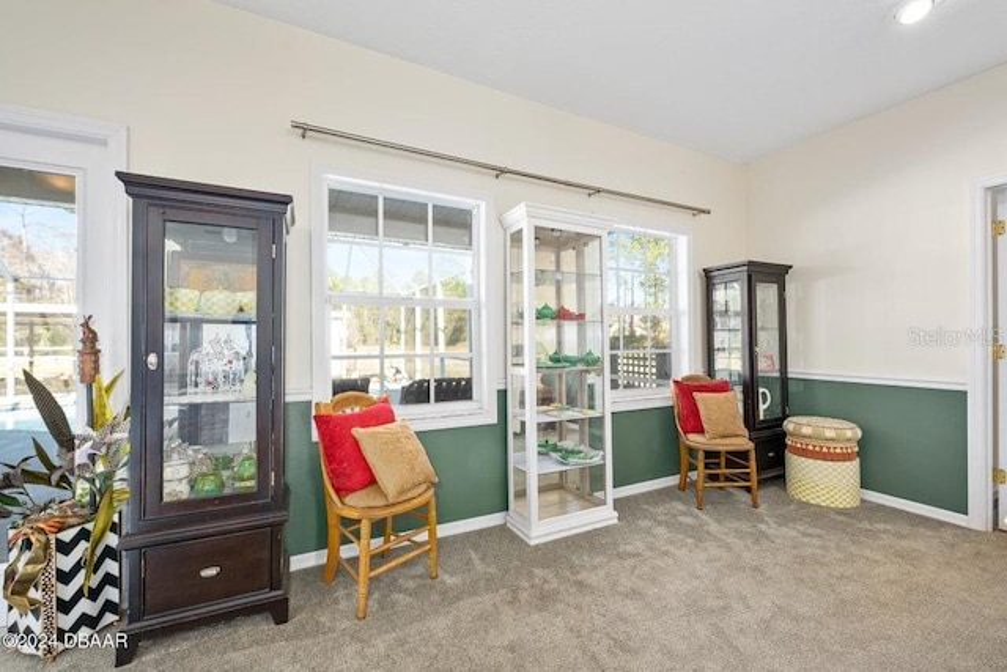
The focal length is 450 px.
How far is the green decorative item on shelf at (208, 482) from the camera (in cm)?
192.1
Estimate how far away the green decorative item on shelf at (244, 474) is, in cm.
196.5
